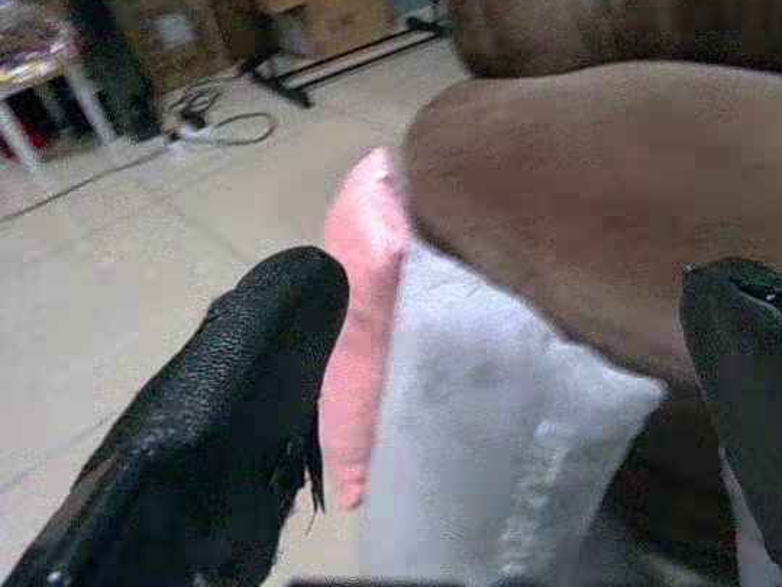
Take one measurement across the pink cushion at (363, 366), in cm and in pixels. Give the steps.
Physical size: about 43.9 cm
Opposite edges: (360, 502), (368, 156)
Apparent size = sqrt((368 - 360)^2 + (502 - 156)^2) = 346 px
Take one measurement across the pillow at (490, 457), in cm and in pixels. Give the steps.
Physical size: about 20.4 cm
Opposite edges: (384, 402), (594, 512)
Apparent size = sqrt((594 - 384)^2 + (512 - 402)^2) = 237 px
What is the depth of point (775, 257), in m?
0.460
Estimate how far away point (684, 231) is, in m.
0.494
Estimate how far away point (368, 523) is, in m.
0.590
